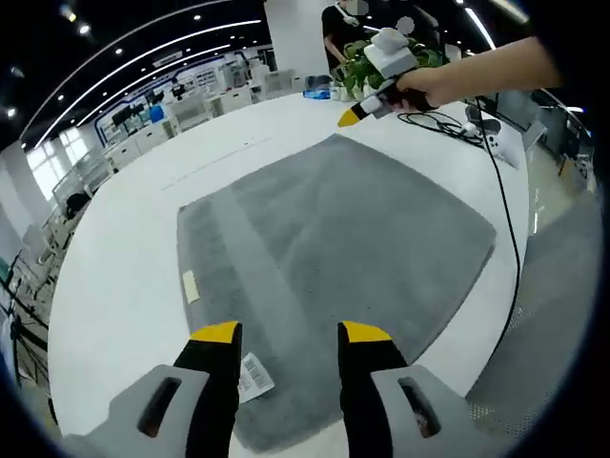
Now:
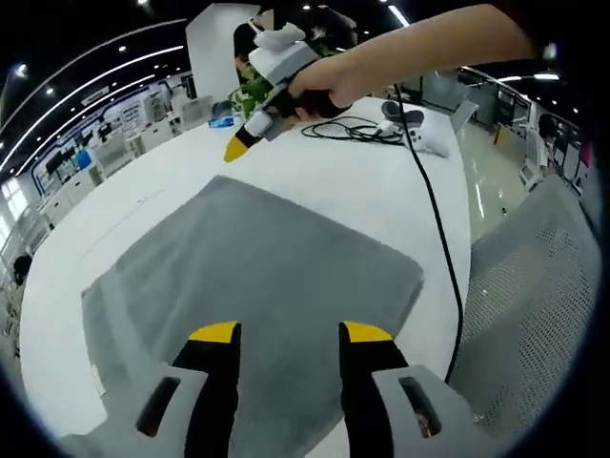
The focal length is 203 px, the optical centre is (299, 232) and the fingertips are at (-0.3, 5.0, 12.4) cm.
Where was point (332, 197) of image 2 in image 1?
[429, 170]
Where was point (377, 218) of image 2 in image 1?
[465, 194]
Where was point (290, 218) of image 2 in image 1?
[399, 176]
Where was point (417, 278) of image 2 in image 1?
[491, 240]
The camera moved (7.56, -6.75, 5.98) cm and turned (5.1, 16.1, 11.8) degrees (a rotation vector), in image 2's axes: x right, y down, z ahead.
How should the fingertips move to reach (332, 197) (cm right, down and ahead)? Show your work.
Match in image 1: (429, 170)
Lens distortion: too large to triangulate
Depth by eye ≈ 30.1 cm
Right of the camera ≈ 5.0 cm
Down from the camera ≈ -5.3 cm
From the fingertips = (right, down, depth) − fingertips = (5.0, -5.3, 30.1) − (-0.3, 5.0, 12.4) = (5.3, -10.3, 17.7) cm
If I closed now, would that point be between the fingertips? no
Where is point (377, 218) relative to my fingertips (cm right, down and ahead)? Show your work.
Match in image 1: (465, 194)
Lens distortion: too large to triangulate
Depth by eye ≈ 26.0 cm
Right of the camera ≈ 10.7 cm
Down from the camera ≈ -1.8 cm
From the fingertips = (right, down, depth) − fingertips = (10.7, -1.8, 26.0) − (-0.3, 5.0, 12.4) = (11.0, -6.8, 13.6) cm
If I closed now, would that point be between the fingertips? no
